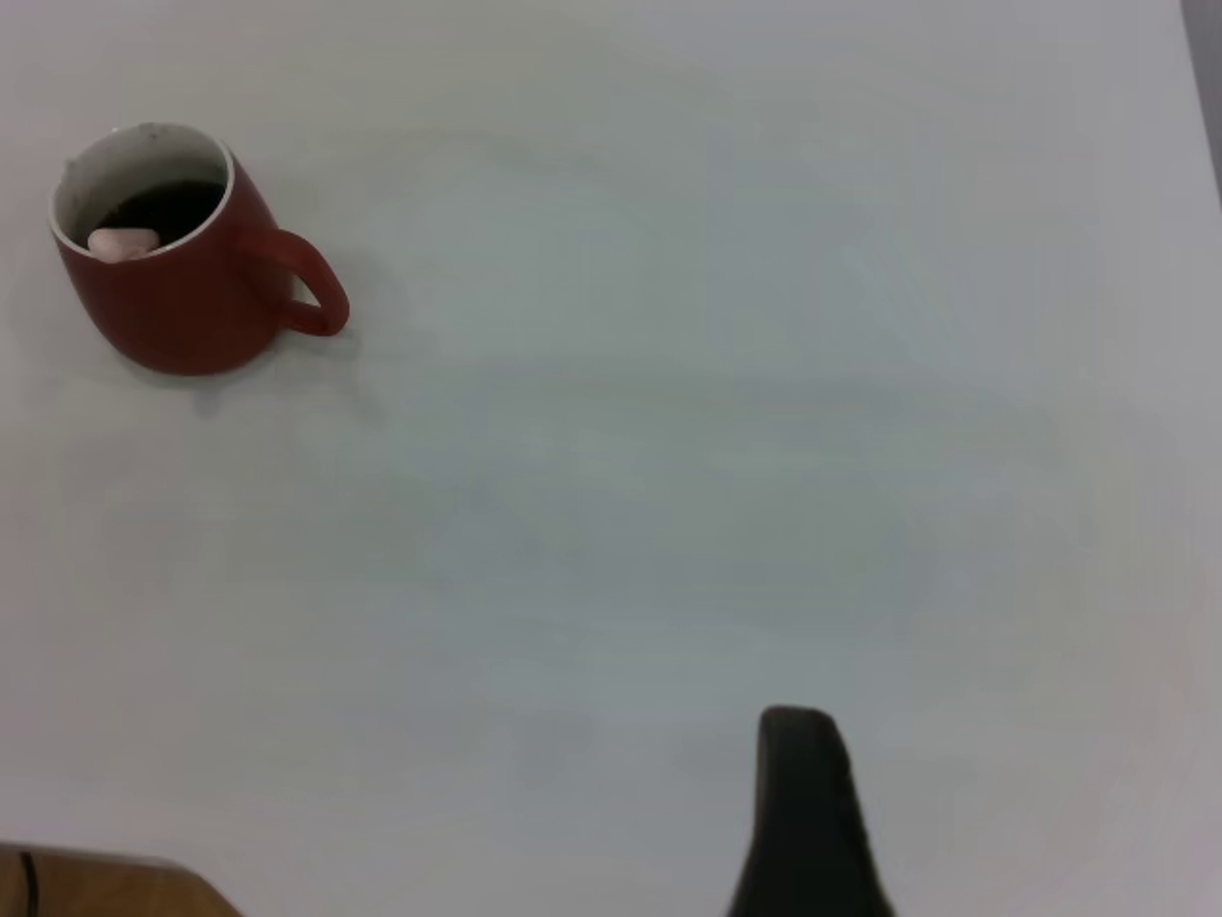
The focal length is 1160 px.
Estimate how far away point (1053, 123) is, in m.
0.651
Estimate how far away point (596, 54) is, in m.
0.677
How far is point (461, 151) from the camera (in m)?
0.641
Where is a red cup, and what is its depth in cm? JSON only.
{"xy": [182, 316], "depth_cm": 52.6}
